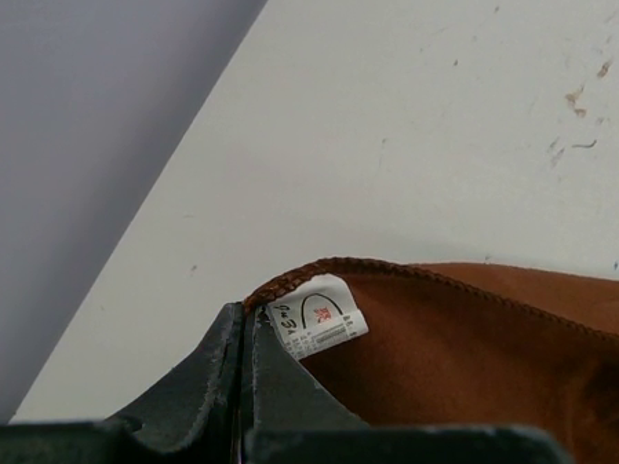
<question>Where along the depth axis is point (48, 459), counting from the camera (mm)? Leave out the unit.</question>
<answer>32</answer>
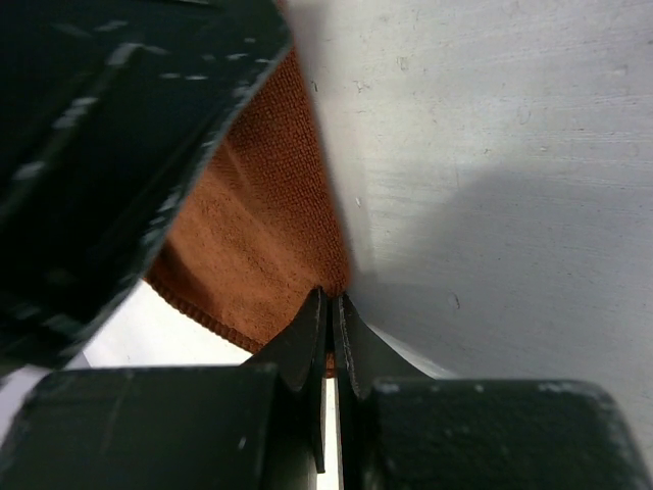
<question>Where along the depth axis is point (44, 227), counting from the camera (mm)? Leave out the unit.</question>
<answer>68</answer>
